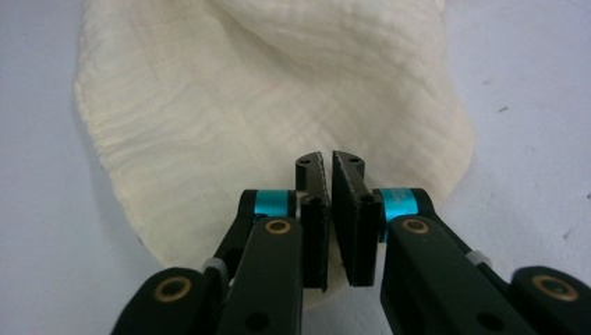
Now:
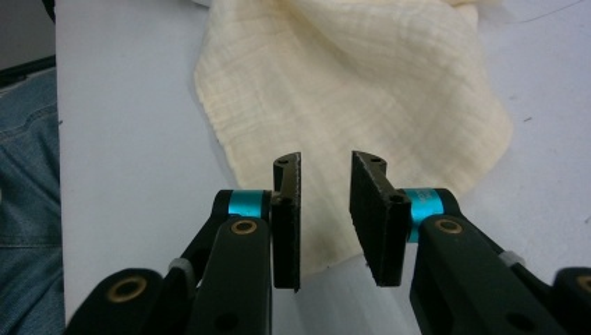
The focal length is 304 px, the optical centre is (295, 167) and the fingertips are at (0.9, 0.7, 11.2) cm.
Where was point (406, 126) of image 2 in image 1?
[350, 137]
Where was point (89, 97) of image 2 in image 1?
out of view
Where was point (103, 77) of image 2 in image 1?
out of view
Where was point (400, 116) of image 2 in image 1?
[343, 125]
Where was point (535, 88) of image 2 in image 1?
[513, 70]
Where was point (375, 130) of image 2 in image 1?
[312, 142]
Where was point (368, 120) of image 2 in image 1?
[304, 131]
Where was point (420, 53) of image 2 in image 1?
[370, 46]
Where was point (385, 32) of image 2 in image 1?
[325, 20]
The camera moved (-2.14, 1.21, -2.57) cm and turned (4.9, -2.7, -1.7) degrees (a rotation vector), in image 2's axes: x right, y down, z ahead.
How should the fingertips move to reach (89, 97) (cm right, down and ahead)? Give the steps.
Match in image 1: out of view, so can't triangulate
Depth ≈ 18.7 cm
Right of the camera ≈ -12.8 cm
Down from the camera ≈ -4.4 cm
Offset = (right, down, depth) - fingertips = (-12.8, -4.4, 18.7) - (0.9, 0.7, 11.2) = (-13.7, -5.1, 7.5) cm
Is that point where the fingertips would close? no
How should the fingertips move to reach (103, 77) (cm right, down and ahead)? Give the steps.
Match in image 1: out of view, so can't triangulate
Depth ≈ 19.5 cm
Right of the camera = (x - centre x) × depth / focal length = (103 - 295) × 19.5 / 304 = -12.3 cm
Down from the camera = (y - centre y) × depth / focal length = (77 - 167) × 19.5 / 304 = -5.8 cm
Offset = (right, down, depth) - fingertips = (-12.3, -5.8, 19.5) - (0.9, 0.7, 11.2) = (-13.2, -6.5, 8.3) cm
Is that point where the fingertips would close? no
